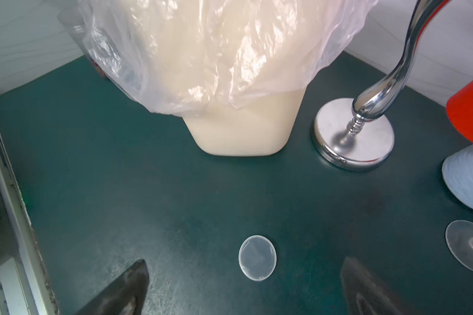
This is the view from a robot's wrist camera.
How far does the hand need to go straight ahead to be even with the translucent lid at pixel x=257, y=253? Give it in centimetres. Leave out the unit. 14.6
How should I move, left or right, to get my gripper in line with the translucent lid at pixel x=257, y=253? right
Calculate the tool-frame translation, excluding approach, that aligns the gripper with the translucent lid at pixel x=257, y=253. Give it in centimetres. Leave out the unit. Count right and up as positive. (1.9, -16.5)
